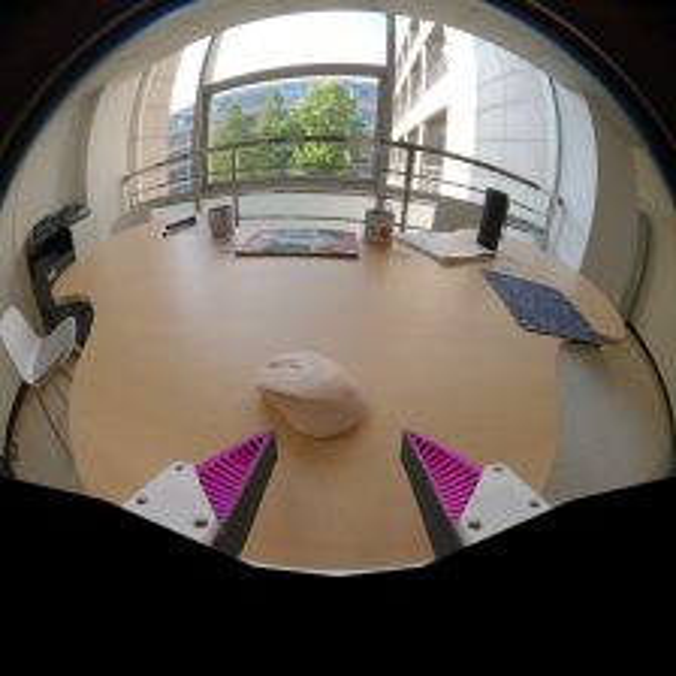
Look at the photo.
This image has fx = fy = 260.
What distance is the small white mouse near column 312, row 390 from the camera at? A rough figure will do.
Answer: 22 cm
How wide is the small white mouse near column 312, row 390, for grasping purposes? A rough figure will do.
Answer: 6 cm
